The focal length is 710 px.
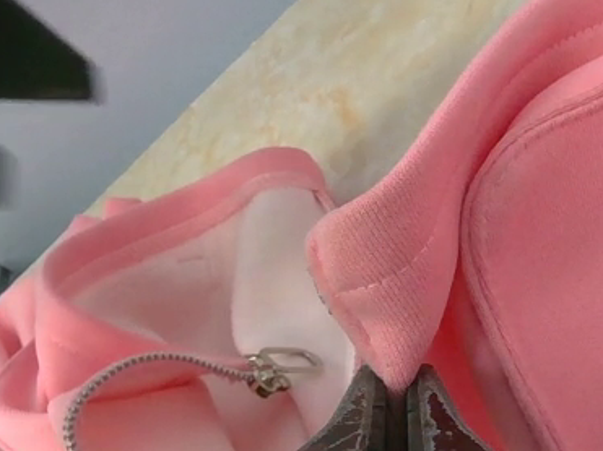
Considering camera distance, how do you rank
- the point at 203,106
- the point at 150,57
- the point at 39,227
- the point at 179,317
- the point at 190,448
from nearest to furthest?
the point at 190,448 → the point at 179,317 → the point at 203,106 → the point at 150,57 → the point at 39,227

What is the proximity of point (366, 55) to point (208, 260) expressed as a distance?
156mm

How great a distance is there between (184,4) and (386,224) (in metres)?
0.430

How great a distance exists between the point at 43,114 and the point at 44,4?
90mm

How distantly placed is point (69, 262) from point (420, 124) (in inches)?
6.35

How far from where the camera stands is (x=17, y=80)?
247 mm

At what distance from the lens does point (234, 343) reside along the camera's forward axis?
27.3 cm

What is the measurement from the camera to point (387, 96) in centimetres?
35.7

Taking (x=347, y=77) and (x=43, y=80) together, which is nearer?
(x=43, y=80)

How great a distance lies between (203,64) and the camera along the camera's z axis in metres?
0.565

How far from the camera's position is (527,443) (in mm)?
181

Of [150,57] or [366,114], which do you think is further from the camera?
[150,57]

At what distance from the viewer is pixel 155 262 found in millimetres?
305

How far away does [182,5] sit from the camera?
0.540 meters

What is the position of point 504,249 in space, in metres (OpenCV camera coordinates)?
(0.058, 0.007, 0.195)

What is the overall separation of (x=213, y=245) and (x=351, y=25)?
181mm

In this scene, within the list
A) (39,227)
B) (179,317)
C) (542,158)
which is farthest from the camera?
(39,227)

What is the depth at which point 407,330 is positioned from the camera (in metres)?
0.143

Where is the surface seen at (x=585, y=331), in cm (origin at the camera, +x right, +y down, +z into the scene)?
(7.8, 2.9, 18.1)

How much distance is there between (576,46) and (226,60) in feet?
1.292

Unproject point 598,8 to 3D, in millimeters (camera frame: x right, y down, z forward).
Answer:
(86, -63, 198)

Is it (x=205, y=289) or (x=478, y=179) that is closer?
(x=478, y=179)

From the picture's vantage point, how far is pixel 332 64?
41.3cm
